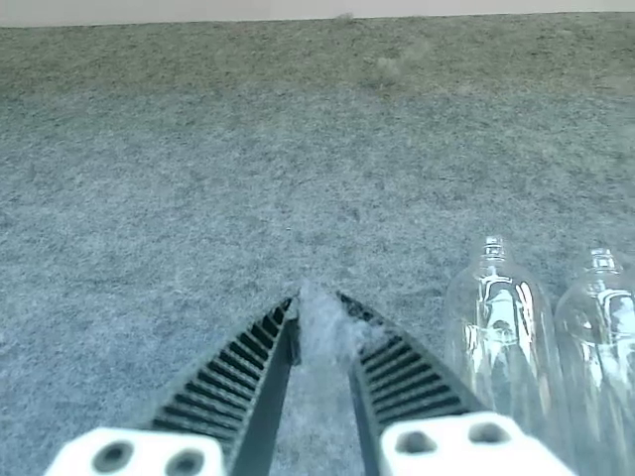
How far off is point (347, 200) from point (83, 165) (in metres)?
0.17

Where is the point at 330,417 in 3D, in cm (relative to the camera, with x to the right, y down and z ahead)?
(0.6, 7.1, 17.9)

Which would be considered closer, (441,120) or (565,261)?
(565,261)

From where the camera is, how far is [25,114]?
1.073ft

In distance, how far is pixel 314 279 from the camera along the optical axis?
0.726ft

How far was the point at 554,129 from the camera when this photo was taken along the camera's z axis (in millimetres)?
282

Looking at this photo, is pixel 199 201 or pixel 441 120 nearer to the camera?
pixel 199 201

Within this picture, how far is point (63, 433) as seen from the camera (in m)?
0.18

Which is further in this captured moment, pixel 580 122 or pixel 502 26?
pixel 502 26

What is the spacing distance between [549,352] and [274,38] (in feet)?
1.04

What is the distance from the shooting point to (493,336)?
0.16 metres

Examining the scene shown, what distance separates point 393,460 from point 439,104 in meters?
0.28

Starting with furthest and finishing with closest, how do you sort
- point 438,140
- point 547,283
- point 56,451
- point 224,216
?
point 438,140 > point 224,216 > point 547,283 > point 56,451

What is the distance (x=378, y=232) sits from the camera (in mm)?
238

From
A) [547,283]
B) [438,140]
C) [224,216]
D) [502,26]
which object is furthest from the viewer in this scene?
[502,26]

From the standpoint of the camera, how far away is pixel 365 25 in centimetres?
38.3

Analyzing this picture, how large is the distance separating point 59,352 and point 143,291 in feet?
0.15

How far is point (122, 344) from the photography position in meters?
0.20

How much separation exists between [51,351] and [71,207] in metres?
0.09

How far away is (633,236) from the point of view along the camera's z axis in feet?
0.74

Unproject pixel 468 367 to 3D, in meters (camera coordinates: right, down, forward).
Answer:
(0.055, 0.046, 0.163)

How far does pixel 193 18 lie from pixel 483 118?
0.896 feet

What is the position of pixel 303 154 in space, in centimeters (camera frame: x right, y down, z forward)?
(-0.9, -5.4, 28.2)
